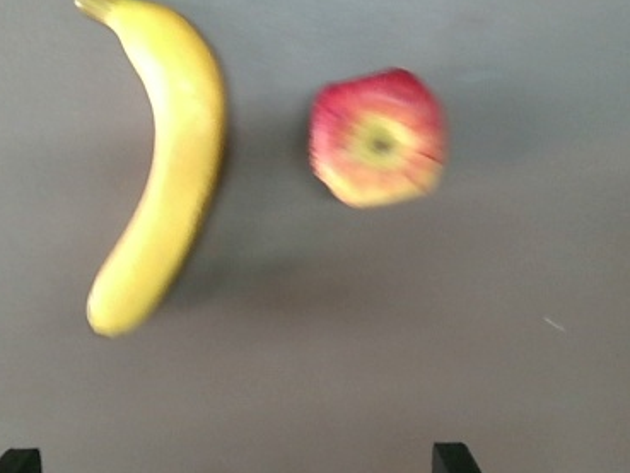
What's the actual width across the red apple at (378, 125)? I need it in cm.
6.5 cm

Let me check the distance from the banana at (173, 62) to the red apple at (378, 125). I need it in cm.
11.0 cm

